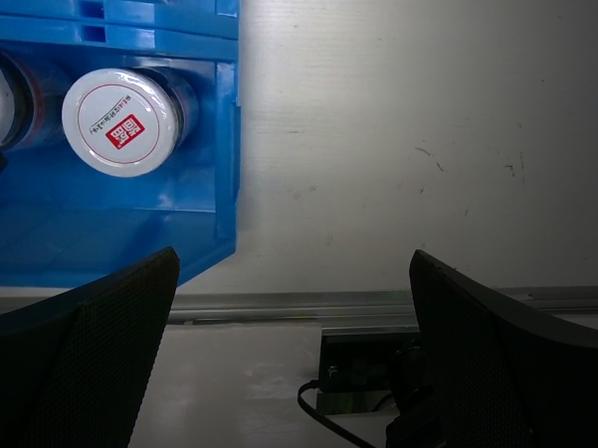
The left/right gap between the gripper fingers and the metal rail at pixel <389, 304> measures 3.4 inches to the right.
